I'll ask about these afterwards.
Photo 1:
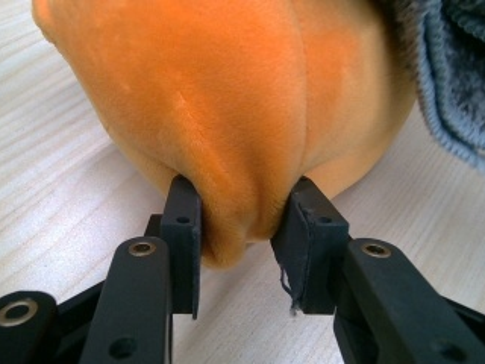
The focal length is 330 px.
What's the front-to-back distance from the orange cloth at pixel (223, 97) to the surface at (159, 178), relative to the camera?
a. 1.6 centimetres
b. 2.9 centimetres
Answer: b.
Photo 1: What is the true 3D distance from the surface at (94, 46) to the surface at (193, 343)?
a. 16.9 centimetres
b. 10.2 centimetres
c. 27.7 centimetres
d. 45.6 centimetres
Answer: b.
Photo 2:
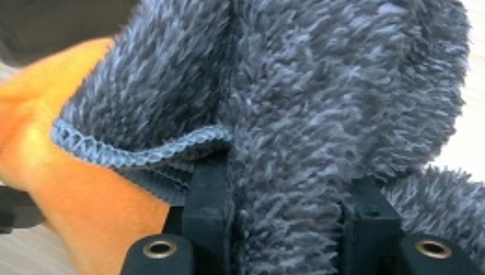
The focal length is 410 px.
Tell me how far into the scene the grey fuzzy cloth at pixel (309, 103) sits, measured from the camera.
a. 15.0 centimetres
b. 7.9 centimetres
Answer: b.
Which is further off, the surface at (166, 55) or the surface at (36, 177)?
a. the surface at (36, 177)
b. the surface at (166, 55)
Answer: a.
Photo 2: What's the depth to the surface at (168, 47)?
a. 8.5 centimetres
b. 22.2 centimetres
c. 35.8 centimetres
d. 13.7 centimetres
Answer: a.
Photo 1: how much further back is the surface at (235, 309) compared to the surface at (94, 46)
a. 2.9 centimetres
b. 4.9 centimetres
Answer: b.
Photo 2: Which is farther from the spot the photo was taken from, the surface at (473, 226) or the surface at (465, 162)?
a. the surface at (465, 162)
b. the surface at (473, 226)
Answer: a.
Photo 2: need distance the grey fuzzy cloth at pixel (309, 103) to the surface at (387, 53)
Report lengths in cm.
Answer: 1.7 centimetres
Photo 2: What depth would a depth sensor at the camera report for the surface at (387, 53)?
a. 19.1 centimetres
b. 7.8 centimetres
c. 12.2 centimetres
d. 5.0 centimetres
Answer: b.
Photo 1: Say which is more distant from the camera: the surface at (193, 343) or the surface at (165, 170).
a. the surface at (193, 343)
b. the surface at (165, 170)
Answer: a.
